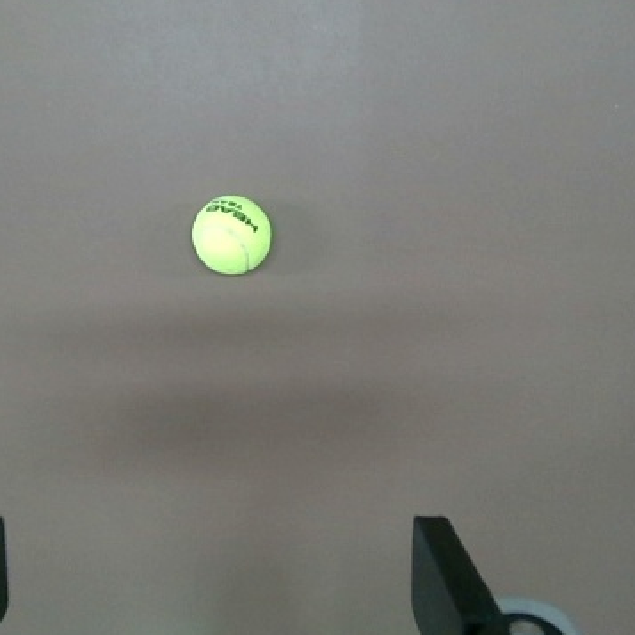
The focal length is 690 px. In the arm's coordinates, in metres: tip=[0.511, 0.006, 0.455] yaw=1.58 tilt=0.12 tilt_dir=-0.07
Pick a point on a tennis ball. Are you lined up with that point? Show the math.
Tennis ball: pixel (232, 225)
Going straight down, the gripper lands at: (246, 242)
Gap right in the picture ≈ -0.012 m
Gap up in the picture ≈ 0.015 m
Picture right, in the arm's axes = (cos(yaw), sin(yaw)) = (cos(1.58), sin(1.58)) = (-0.009, 1.000)
Picture up, in the arm's axes = (-sin(yaw), cos(yaw)) = (-1.000, -0.009)
Move = gap right × picture right + gap up × picture up = -0.012 × (-0.009, 1.000) + 0.015 × (-1.000, -0.009) = (-0.015, -0.012) m
New position = tip + move = (0.511, 0.006) + (-0.015, -0.012) = (0.496, -0.006) m
Distance to move = √((-0.015)² + (-0.012)²) = 0.019 m
Lined up (within 0.02 m)? 0.019 < 0.02, so yes
